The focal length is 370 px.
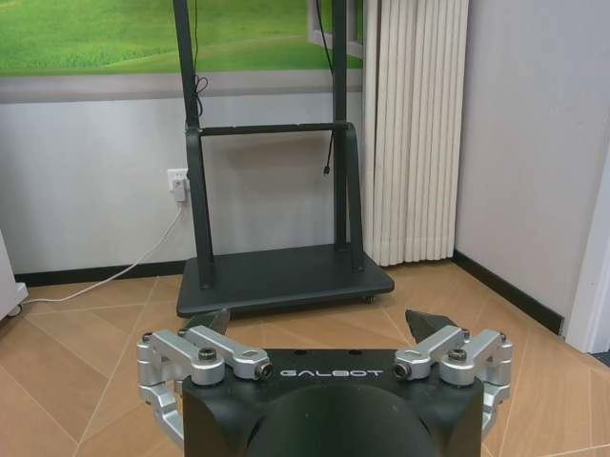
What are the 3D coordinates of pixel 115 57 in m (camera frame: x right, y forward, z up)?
(-0.642, 1.281, 0.602)

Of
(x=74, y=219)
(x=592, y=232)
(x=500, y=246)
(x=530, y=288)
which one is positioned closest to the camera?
(x=592, y=232)

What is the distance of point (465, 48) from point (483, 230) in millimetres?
677

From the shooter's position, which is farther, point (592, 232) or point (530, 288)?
point (530, 288)

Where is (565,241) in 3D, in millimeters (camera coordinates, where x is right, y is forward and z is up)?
(736, 1031, -29)

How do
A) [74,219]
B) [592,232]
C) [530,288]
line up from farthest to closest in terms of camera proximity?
1. [74,219]
2. [530,288]
3. [592,232]

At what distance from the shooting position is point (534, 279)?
115.5 centimetres

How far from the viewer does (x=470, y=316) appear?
1178 mm

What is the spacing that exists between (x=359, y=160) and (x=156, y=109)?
775 mm

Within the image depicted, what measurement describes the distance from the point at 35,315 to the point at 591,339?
1694 millimetres

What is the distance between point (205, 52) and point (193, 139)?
1.258 feet

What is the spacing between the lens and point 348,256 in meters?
1.450

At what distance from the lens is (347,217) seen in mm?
1485

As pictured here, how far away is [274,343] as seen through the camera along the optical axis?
3.524 feet

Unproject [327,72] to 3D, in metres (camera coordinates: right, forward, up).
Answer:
(0.099, 1.410, 0.600)

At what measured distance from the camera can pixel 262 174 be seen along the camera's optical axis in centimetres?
148.5

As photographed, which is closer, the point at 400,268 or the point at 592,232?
the point at 592,232

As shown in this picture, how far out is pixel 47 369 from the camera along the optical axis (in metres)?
0.981

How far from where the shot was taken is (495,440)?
2.384 feet

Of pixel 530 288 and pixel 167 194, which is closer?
pixel 530 288

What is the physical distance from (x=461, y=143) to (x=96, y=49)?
4.486 feet

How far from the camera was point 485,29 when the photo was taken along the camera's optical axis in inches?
49.59

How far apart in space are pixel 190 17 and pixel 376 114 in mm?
732
